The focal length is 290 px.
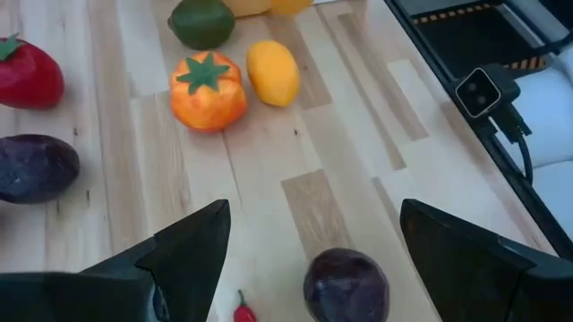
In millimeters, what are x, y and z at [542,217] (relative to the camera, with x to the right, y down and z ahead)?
(253, 54, 287)

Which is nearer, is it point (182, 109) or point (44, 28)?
point (182, 109)

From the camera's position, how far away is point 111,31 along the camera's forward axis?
0.361 metres

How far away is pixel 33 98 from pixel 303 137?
0.271 meters

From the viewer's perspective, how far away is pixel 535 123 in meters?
0.478

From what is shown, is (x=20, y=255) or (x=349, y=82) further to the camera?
(x=349, y=82)

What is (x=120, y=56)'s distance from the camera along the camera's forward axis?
34.5 centimetres

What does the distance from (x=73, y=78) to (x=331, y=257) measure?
1.127ft

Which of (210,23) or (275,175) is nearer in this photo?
(275,175)

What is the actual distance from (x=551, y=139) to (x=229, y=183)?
0.520m

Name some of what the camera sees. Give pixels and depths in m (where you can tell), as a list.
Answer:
- small red chili [243,310]
- purple fruit [346,285]: 0.203 m

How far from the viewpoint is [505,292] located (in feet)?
0.202

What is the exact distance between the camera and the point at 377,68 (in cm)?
36.2

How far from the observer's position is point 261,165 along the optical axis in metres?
0.297

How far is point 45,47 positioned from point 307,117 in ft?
1.069

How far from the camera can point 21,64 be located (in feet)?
0.872

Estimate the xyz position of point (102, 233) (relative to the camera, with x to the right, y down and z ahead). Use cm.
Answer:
(-16.9, 6.3, 26.0)

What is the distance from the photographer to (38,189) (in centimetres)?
23.6
